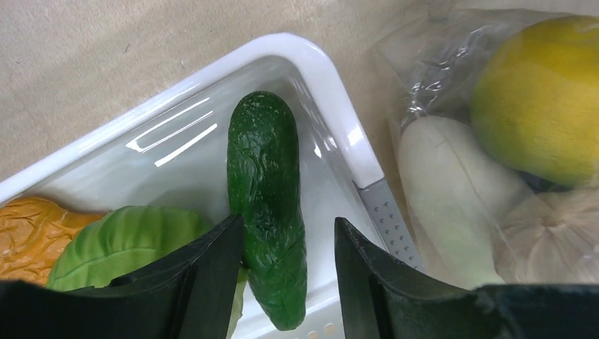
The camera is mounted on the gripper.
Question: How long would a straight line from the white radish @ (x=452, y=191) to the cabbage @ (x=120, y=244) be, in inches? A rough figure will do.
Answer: Roughly 6 inches.

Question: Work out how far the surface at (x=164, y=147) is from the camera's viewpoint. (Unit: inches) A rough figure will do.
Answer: Roughly 7 inches.

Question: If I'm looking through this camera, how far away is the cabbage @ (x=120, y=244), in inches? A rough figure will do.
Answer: Roughly 5 inches.

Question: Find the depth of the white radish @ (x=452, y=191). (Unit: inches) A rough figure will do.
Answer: Roughly 6 inches.

